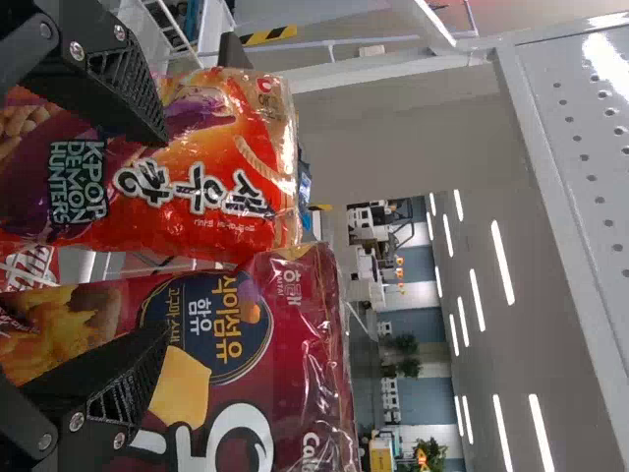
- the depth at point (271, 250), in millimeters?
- Around 244 millimeters.
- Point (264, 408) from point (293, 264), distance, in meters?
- They're about 0.08 meters apart.
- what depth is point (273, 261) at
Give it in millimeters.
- Its depth is about 238 millimeters.
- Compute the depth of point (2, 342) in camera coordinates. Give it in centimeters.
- 19 centimeters, roughly.
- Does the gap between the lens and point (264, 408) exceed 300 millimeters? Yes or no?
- no
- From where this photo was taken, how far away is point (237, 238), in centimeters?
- It's about 24 centimeters away.
